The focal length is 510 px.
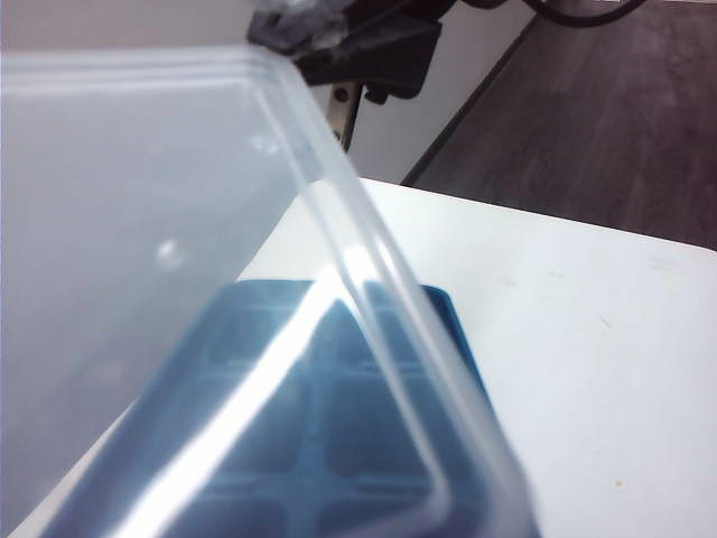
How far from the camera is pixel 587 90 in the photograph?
2.03 m

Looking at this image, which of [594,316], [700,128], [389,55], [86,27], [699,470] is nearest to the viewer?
[389,55]

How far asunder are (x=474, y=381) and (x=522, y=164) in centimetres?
144.0

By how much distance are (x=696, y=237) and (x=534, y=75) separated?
3.560ft

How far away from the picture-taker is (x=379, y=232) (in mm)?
521

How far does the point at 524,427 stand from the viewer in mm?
362

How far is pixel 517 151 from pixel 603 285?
4.587 ft

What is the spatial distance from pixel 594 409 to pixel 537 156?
1492 millimetres

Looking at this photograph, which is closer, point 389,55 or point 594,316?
point 389,55

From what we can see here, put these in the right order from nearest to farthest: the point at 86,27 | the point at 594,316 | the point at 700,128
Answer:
the point at 594,316, the point at 86,27, the point at 700,128

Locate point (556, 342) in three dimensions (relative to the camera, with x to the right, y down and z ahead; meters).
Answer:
(0.153, 0.058, 0.414)

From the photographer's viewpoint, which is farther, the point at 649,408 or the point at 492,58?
the point at 492,58

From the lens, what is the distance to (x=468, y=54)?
175.2cm

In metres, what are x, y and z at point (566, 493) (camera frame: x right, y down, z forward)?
(0.127, 0.143, 0.327)

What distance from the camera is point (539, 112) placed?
1.94 metres

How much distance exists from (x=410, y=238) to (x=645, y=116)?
1.73 meters

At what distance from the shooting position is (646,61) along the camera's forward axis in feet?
7.18

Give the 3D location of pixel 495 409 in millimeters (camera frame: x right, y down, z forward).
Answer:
(93, 102, 373)

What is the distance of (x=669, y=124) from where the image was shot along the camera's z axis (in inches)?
70.86

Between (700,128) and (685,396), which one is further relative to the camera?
(700,128)

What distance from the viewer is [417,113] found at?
4.954ft

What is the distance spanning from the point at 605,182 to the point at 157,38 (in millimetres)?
1370

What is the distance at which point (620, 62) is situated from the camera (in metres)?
2.19
